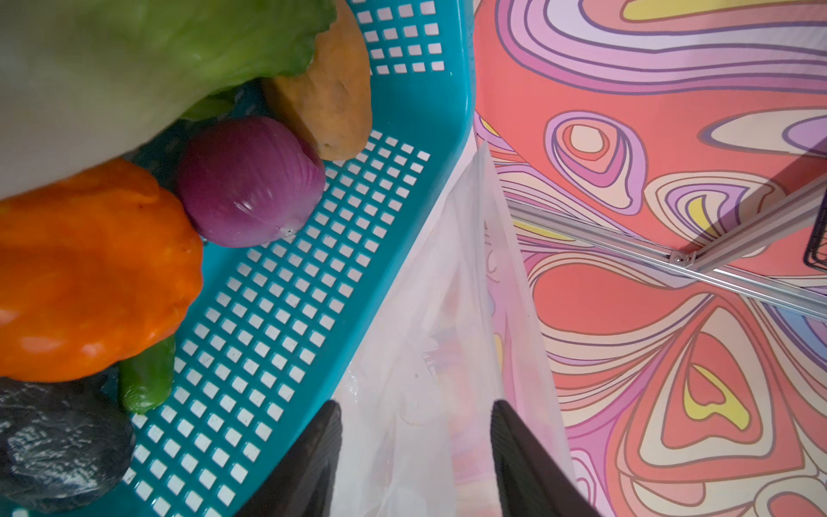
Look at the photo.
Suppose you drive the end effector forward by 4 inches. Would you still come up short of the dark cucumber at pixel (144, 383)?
No
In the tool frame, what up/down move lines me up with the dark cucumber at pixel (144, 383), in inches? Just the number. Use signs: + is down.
1.5
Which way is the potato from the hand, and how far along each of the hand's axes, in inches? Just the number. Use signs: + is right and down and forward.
-2.0, -3.4, 4.6
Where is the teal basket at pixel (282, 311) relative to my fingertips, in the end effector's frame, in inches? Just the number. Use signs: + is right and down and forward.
-3.2, 0.9, 3.4
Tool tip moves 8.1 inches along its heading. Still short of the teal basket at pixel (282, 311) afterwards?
No
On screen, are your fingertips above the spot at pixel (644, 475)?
Yes
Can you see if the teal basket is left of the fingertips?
Yes
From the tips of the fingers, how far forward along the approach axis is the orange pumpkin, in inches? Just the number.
1.1
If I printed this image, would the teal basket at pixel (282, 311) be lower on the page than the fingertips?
No
